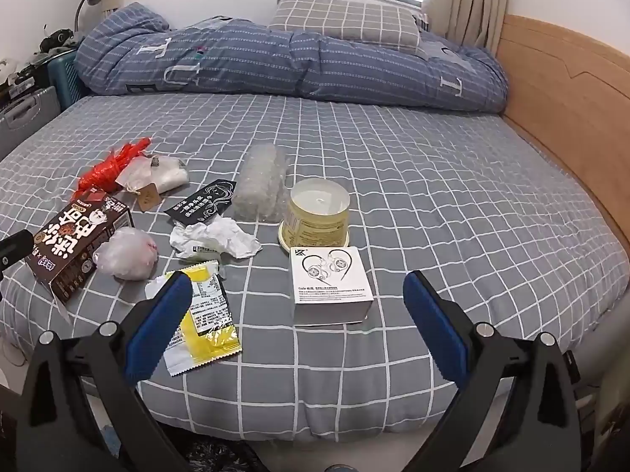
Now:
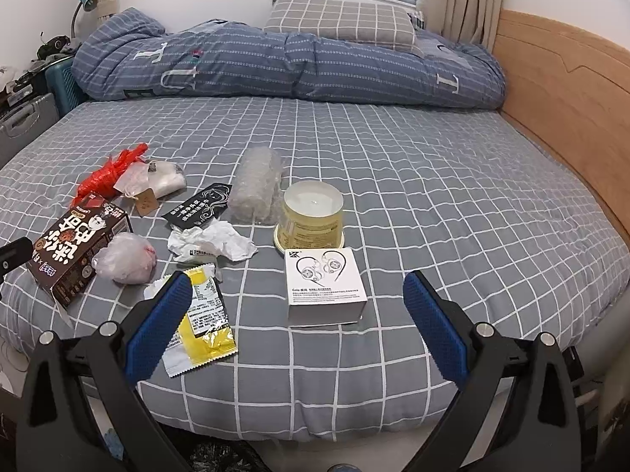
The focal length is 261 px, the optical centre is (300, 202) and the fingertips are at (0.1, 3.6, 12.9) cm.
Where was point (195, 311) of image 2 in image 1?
[198, 309]
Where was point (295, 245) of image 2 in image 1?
[300, 243]
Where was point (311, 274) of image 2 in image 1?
[317, 272]
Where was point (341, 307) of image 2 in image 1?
[347, 306]
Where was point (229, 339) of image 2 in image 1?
[233, 338]
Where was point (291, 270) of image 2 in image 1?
[297, 268]
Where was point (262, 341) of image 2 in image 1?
[266, 340]
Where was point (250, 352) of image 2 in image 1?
[254, 351]
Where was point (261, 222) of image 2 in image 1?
[265, 219]
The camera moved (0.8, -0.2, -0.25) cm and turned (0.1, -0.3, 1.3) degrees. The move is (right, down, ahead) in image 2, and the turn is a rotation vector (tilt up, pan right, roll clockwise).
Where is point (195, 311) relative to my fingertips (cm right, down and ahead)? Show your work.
In image 1: (198, 309)
Lens distortion: too large to triangulate
Estimated depth: about 21.3 cm
Right of the camera: about -9.7 cm
Down from the camera: about 10.2 cm
Offset = (right, down, depth) - fingertips = (-9.7, 10.2, 21.3) - (0.1, 3.6, 12.9) = (-9.8, 6.6, 8.4) cm
Is that point where the fingertips would close? no
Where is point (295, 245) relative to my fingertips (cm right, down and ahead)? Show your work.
In image 1: (300, 243)
Lens distortion: small
Corrected for the turn = (300, 243) rotated by (-0.1, 0.3, -1.3) degrees = (302, 243)
Shift in x = 302 - 295 = 7 px, too small to triangulate
Estimated depth: about 28.1 cm
Right of the camera = (x - centre x) * depth / focal length = (295 - 300) * 28.1 / 261 = -0.5 cm
Down from the camera = (y - centre y) * depth / focal length = (245 - 202) * 28.1 / 261 = 4.6 cm
Offset = (right, down, depth) - fingertips = (-0.5, 4.6, 28.1) - (0.1, 3.6, 12.9) = (-0.6, 1.0, 15.2) cm
Is that point where the fingertips would close? no
